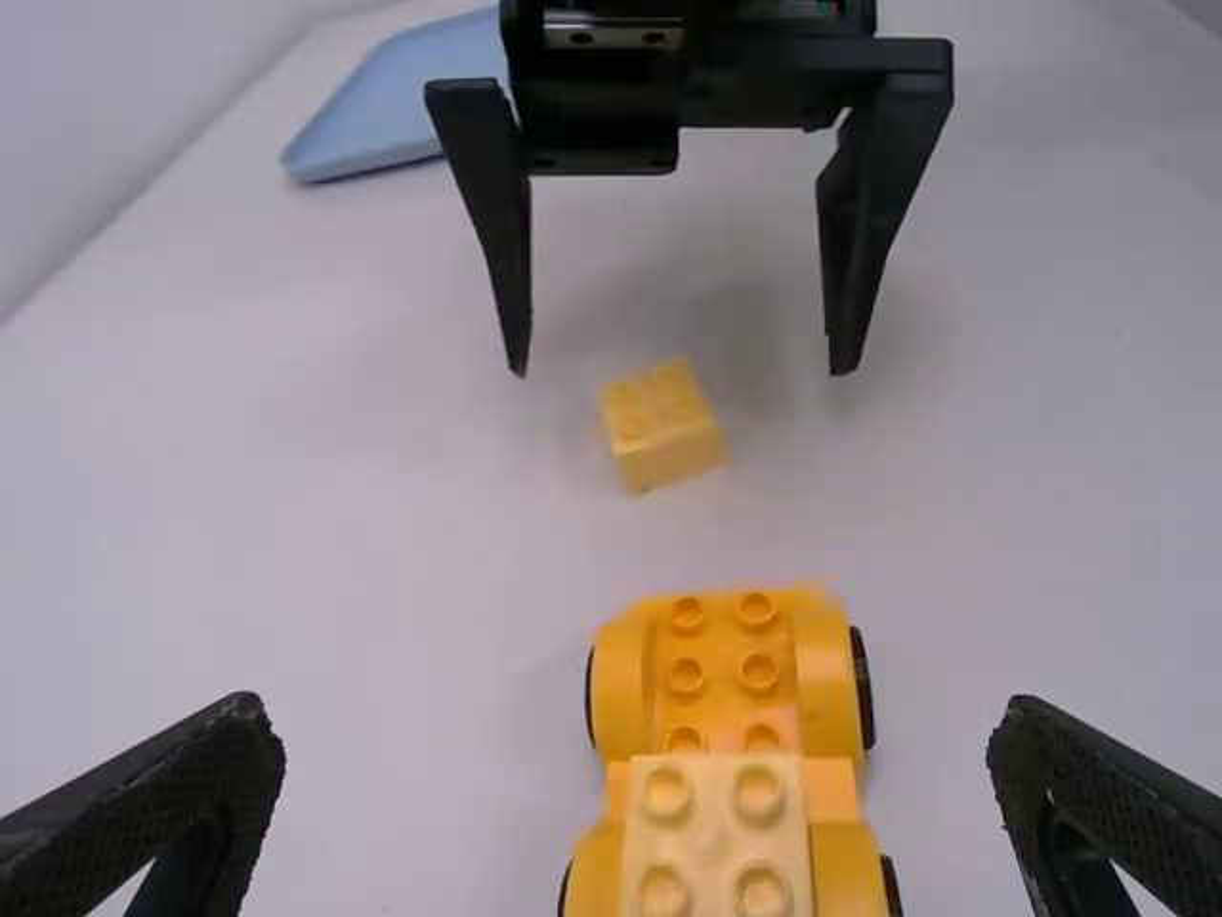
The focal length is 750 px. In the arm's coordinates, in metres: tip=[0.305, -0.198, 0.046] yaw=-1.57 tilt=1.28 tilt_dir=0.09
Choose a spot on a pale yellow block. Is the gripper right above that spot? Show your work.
Pale yellow block: pixel (716, 839)
Where the gripper would land: (707, 858)
Offset right in the image ≈ 0.002 m
Offset up in the image ≈ 0.003 m
Image right, in the arm's axes = (cos(yaw), sin(yaw)) = (cos(-1.57), sin(-1.57)) = (0.001, -1.000)
Image up, in the arm's axes = (-sin(yaw), cos(yaw)) = (1.000, 0.001)
Move = offset right × image right + offset up × image up = 0.002 × (0.001, -1.000) + 0.003 × (1.000, 0.001) = (0.003, -0.002) m
Target = tip + move = (0.305, -0.198) + (0.003, -0.002) = (0.308, -0.200) m
Length of the move = √(0.003² + (-0.002)²) = 0.004 m
Lined up (within 0.02 m)? 0.004 < 0.02, so yes
